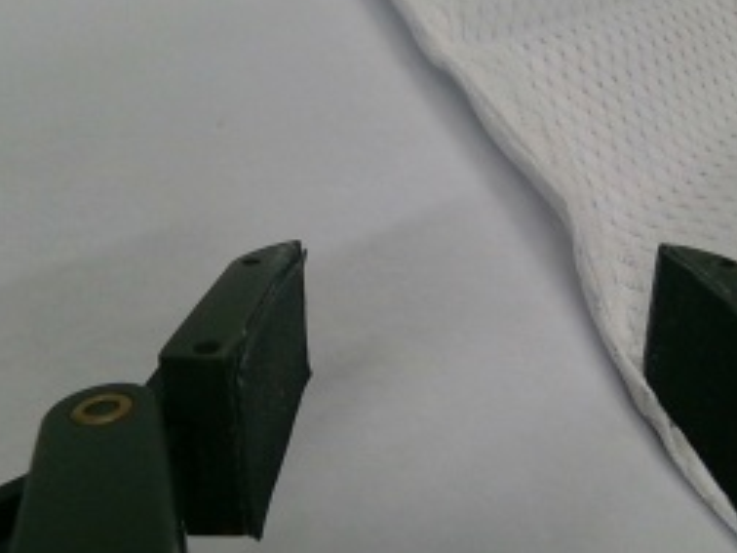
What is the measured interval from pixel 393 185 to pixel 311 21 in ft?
0.177

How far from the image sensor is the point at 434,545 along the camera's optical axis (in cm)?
13.5

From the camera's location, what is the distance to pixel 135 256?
0.473ft

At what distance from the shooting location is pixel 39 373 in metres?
0.131

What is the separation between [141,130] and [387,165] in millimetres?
61

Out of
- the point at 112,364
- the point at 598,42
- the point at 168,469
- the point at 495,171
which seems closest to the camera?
the point at 168,469

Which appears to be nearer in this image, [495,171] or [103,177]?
[103,177]

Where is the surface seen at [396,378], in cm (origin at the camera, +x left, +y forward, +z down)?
(-0.7, 14.7, 2.4)

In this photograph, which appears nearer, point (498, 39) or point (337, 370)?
point (337, 370)

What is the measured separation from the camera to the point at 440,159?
172 millimetres

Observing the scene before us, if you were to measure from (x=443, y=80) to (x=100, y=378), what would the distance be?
0.391 ft

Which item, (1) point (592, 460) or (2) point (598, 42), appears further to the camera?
(2) point (598, 42)

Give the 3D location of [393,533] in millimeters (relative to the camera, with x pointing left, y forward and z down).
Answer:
(-6, 134, 55)

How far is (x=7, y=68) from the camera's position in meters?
0.154

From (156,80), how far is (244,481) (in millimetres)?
119

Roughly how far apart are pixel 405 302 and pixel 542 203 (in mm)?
52

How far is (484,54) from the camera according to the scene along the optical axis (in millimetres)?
185

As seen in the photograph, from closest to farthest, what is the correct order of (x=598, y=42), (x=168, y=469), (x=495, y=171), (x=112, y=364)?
(x=168, y=469), (x=112, y=364), (x=495, y=171), (x=598, y=42)

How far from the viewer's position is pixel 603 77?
19.4 centimetres

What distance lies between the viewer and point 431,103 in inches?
7.02

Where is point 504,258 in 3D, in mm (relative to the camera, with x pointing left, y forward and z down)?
(-36, 165, -5)

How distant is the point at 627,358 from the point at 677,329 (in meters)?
0.070

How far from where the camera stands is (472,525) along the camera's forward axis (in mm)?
138
